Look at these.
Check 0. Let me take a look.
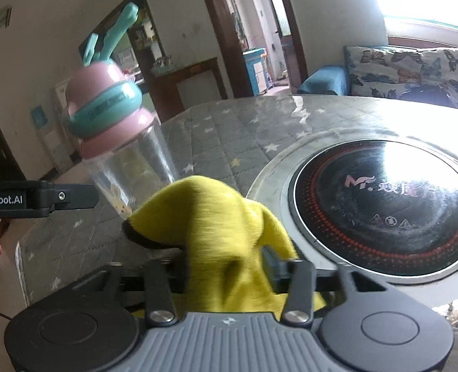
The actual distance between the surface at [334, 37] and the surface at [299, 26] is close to 1.0 ft.
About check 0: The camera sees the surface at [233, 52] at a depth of 7.0 ft.
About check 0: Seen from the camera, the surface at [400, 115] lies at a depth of 1.1 ft.
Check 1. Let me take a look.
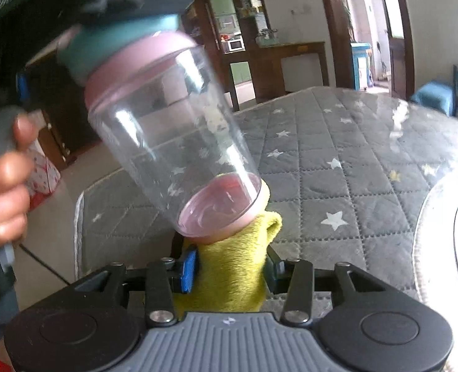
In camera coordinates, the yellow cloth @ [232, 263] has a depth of 0.3 ft.
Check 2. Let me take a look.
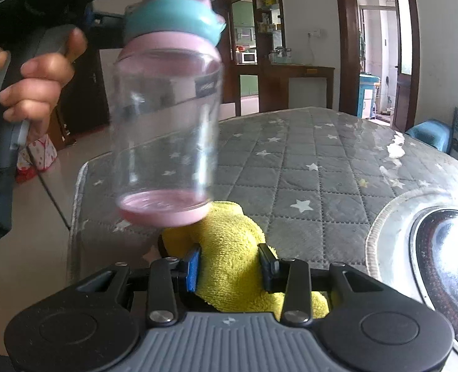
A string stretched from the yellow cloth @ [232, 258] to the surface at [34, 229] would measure 6.4 ft.
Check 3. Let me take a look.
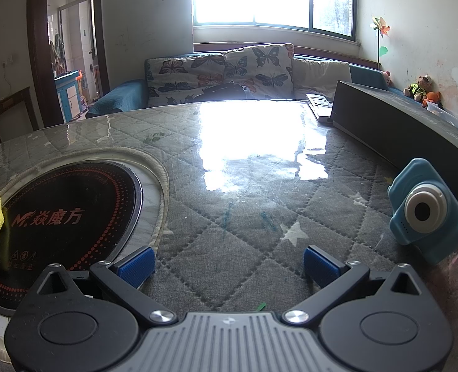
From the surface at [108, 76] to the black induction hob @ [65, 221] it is 6.8 ft.
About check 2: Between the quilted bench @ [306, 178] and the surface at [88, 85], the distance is 14.3 ft.
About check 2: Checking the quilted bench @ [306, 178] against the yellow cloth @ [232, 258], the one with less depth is the yellow cloth.
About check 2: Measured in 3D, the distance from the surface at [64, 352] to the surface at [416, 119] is 7.5 ft.
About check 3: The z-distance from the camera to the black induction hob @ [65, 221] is 0.6 ft.
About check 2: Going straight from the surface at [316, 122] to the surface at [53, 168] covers 9.7 ft.
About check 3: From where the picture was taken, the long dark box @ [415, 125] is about 0.6 ft away.
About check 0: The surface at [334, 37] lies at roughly 4.9 ft from the camera.
